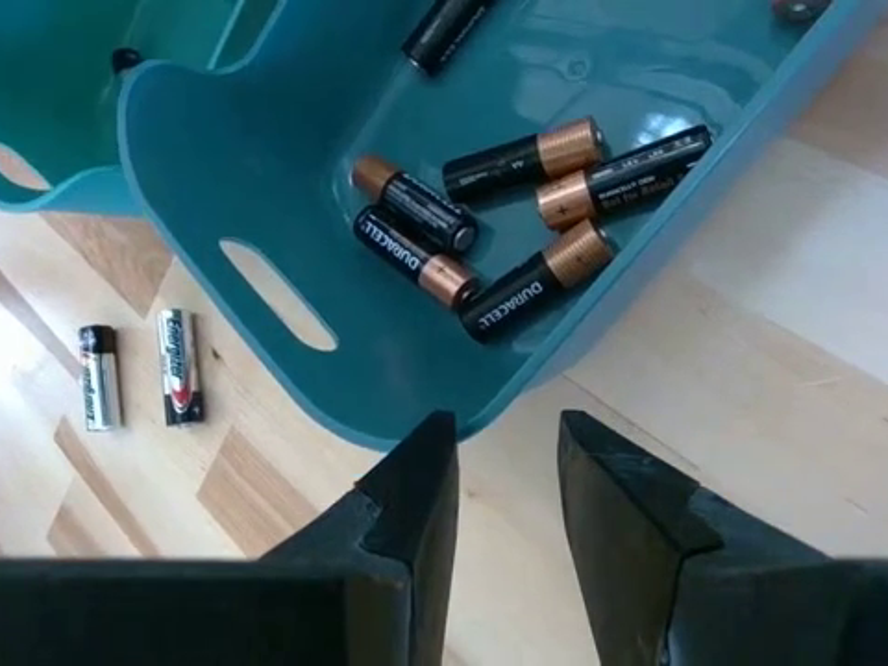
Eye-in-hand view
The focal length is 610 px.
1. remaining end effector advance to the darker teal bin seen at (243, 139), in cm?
11 centimetres
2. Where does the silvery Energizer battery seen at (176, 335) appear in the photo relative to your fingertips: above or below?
above
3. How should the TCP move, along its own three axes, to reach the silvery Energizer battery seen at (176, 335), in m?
0.12 metres to the left, 0.03 metres down, 0.14 metres forward
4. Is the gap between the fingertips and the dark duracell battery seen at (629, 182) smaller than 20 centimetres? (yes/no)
yes
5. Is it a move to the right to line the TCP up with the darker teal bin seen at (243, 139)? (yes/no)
no
